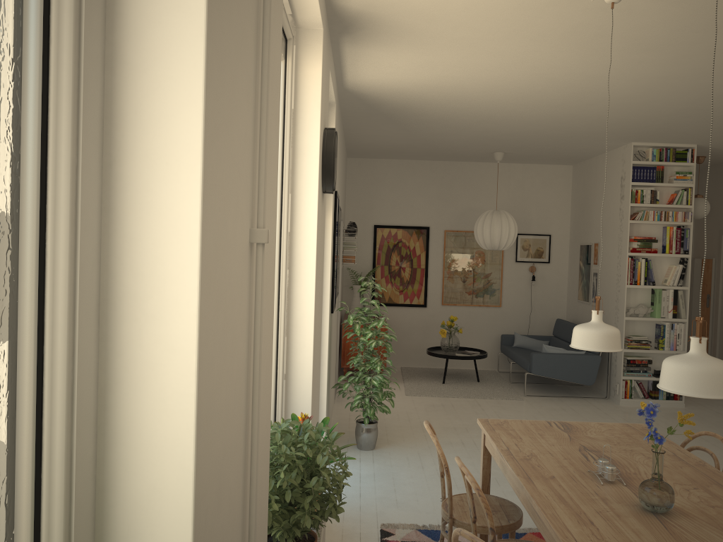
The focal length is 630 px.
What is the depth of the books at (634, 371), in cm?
704.6
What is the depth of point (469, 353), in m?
7.78
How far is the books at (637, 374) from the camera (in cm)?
704.7
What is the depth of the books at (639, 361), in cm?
702.9
